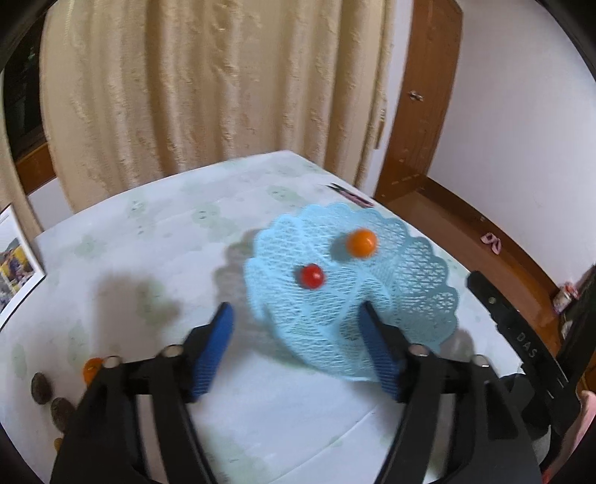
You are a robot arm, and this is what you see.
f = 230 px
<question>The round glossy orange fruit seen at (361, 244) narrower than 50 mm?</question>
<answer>yep</answer>
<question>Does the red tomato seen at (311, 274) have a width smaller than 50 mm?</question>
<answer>yep</answer>
